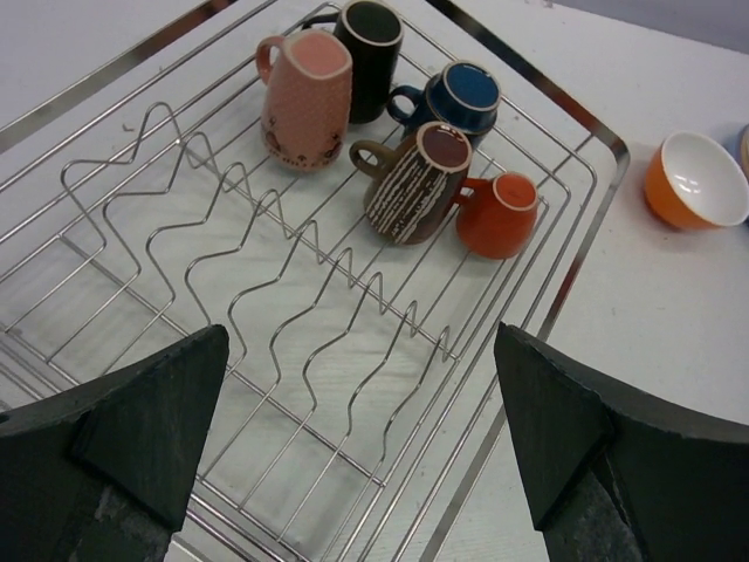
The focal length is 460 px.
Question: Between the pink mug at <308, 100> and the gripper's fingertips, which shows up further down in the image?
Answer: The gripper's fingertips

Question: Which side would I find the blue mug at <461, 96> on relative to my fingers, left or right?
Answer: Right

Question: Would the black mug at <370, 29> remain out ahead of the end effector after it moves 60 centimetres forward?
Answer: Nope

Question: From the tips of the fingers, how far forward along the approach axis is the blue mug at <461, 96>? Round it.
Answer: ~0.25 metres

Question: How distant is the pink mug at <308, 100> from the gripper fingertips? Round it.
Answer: ~0.22 metres

